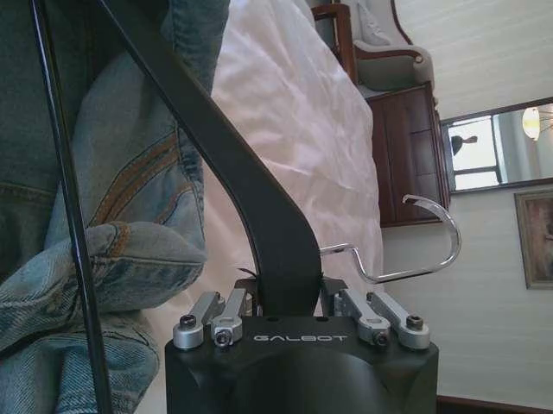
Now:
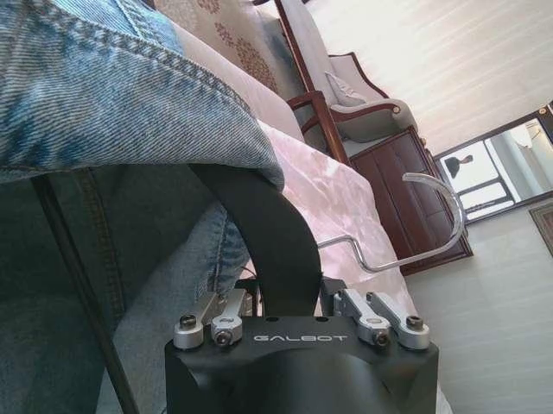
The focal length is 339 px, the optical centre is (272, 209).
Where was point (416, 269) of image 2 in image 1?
[392, 224]
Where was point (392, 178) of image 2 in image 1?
[394, 131]
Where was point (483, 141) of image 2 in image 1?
[491, 116]
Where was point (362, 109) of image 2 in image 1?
[384, 51]
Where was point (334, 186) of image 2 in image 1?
[337, 92]
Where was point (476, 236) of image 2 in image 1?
[457, 207]
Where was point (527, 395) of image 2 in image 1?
[455, 354]
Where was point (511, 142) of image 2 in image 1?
[518, 123]
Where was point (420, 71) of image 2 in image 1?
[455, 27]
